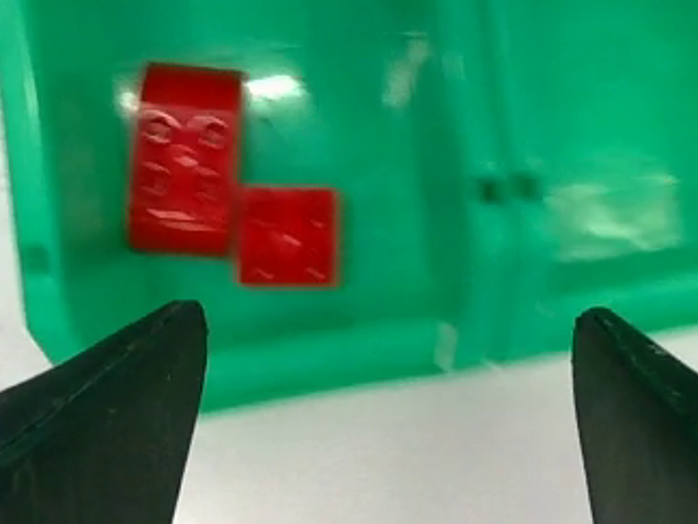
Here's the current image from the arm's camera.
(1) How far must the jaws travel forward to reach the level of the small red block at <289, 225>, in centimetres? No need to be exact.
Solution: Approximately 8 centimetres.
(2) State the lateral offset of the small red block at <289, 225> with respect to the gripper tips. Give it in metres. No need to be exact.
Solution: 0.03 metres to the left.
